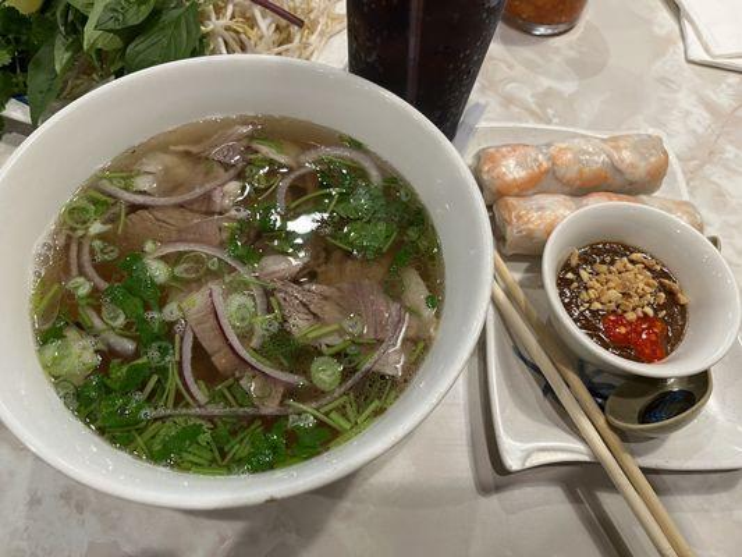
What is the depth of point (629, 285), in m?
0.36
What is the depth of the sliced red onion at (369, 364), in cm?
28.7
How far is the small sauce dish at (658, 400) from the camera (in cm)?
32.1
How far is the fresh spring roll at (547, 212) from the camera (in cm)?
38.6
